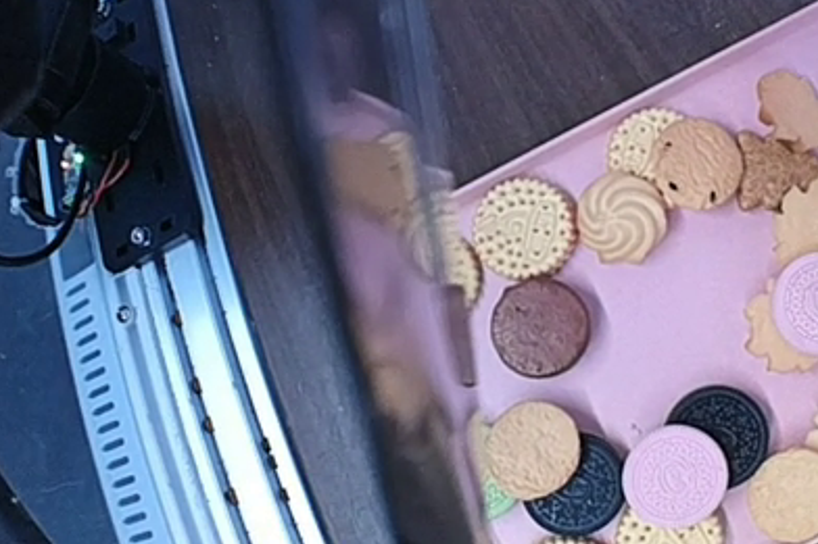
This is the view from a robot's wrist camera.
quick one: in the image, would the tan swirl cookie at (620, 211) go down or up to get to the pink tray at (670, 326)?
down
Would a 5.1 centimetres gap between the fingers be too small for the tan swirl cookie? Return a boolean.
false
